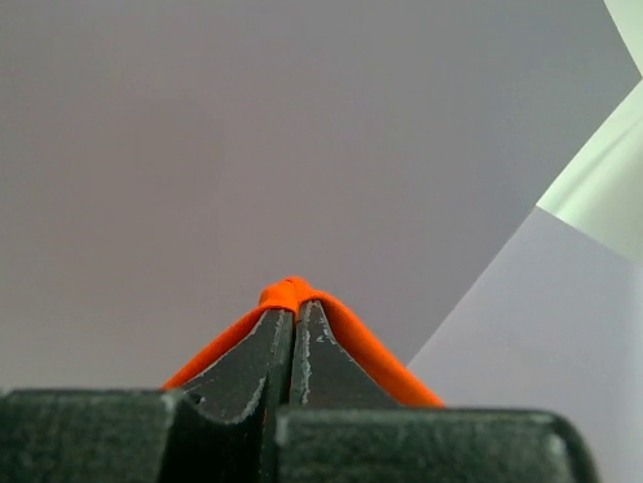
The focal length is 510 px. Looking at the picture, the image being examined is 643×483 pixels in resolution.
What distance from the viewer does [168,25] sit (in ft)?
1.957

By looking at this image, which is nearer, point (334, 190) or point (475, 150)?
point (334, 190)

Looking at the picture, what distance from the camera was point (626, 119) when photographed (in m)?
1.083

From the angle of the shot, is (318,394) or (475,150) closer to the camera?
(318,394)

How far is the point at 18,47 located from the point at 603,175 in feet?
3.485

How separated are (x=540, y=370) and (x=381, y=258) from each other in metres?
0.384

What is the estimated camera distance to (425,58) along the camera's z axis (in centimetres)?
74.9

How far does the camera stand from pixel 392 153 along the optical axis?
81.8 centimetres

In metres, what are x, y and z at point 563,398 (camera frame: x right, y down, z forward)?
(0.446, 0.288, 0.924)

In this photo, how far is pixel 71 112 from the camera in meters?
0.613

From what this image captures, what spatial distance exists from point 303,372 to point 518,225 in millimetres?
1070

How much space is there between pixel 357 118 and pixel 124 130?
0.328m

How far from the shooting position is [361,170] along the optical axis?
0.812 metres

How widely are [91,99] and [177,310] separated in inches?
14.01

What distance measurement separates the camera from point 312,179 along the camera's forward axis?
2.577 feet

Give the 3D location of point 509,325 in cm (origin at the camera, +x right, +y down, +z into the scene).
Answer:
(38.8, 17.4, 104.4)

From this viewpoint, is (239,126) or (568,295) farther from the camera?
(568,295)

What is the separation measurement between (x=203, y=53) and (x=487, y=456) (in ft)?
2.179

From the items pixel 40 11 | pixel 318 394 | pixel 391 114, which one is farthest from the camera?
pixel 391 114

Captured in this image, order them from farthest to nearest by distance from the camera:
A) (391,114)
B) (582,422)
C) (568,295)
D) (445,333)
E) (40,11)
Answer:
(445,333), (568,295), (582,422), (391,114), (40,11)

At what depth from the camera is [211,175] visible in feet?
2.364

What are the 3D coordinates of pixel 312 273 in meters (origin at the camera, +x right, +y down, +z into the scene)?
(-0.016, 0.056, 0.882)

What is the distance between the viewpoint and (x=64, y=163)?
2.105 feet
